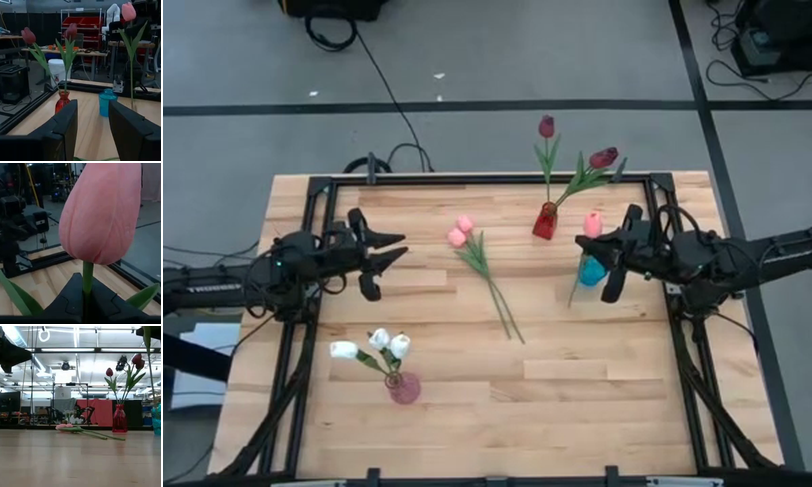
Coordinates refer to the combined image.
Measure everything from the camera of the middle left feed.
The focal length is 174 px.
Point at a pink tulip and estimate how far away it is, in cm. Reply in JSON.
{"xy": [100, 207], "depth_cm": 7.6}
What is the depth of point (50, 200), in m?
5.734
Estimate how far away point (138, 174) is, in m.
0.079
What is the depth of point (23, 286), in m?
0.632
